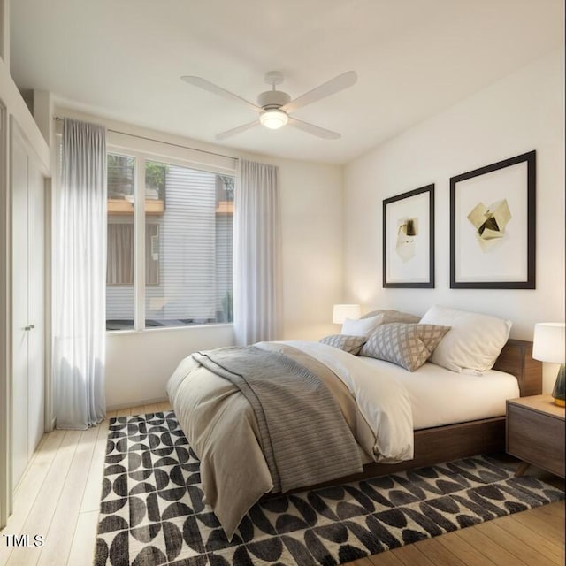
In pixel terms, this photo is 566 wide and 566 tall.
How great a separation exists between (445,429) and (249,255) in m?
2.58

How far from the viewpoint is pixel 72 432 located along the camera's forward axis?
3.10 m

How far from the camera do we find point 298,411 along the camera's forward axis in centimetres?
205

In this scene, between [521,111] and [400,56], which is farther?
[400,56]

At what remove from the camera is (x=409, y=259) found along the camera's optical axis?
372 cm

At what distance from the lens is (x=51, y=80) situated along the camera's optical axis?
284 cm

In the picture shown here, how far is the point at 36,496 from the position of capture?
216cm

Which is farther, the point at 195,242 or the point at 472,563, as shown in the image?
the point at 195,242

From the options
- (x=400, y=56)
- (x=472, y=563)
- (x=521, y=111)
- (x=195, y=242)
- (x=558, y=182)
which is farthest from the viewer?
(x=195, y=242)

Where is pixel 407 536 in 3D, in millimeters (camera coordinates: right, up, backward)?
(572, -1167, -1789)

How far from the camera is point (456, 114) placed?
10.1ft

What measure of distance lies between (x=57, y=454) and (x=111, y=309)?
136 cm

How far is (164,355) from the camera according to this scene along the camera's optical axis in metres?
3.88

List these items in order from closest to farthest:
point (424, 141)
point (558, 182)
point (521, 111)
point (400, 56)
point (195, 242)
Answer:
point (558, 182)
point (521, 111)
point (400, 56)
point (424, 141)
point (195, 242)

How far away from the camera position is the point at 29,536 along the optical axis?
1829mm

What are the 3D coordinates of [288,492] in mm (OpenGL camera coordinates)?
(30, -1101, -2045)

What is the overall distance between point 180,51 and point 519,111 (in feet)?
6.77

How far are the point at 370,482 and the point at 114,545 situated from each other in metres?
1.36

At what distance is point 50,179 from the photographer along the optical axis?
316 cm

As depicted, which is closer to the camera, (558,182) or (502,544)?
(558,182)

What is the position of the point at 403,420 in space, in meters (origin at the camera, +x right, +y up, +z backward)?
(0.66, -0.76, -2.14)

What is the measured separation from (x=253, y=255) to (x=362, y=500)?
2713mm

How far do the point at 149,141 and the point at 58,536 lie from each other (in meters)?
3.18
